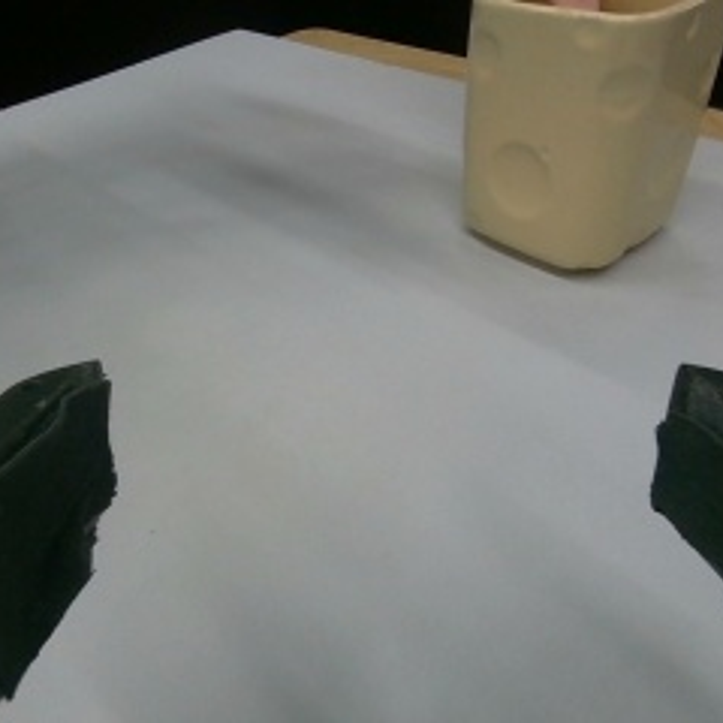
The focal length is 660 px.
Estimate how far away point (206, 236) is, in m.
0.354
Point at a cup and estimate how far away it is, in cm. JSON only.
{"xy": [582, 137], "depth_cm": 25.0}
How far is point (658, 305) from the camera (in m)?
0.275
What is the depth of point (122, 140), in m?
0.466
